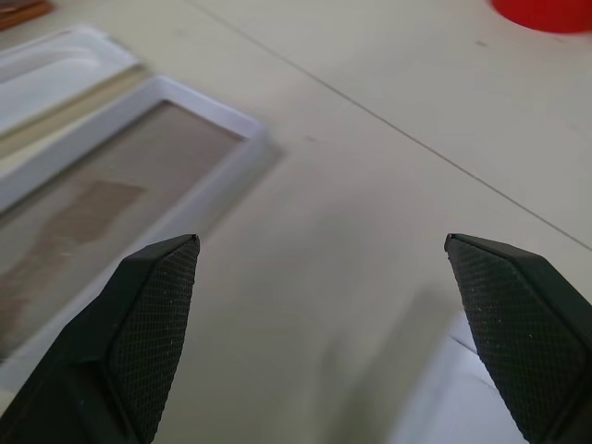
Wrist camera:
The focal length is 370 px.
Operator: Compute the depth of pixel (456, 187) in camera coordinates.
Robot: 218 mm
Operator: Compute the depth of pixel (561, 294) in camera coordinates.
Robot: 66 mm
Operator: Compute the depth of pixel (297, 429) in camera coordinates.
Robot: 136 mm
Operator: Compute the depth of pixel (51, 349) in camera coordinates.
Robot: 58 mm
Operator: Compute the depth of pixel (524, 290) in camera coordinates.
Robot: 70 mm
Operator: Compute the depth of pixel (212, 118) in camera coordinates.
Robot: 230 mm
